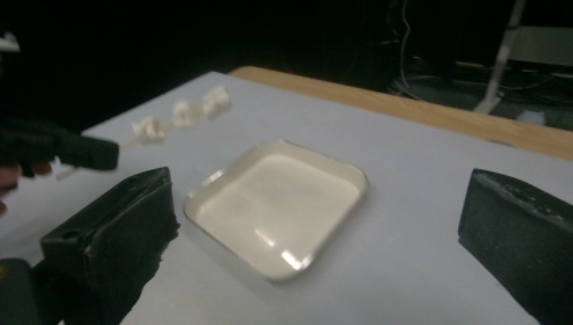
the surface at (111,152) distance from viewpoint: 23.6 cm
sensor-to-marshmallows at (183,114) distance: 22.9 cm
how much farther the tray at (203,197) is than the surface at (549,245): 25.5 cm
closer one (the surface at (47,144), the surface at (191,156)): the surface at (47,144)
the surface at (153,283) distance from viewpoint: 25.3 cm
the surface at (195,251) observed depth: 27.4 cm
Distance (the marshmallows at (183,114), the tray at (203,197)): 11.6 cm
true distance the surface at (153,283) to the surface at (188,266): 3.2 cm
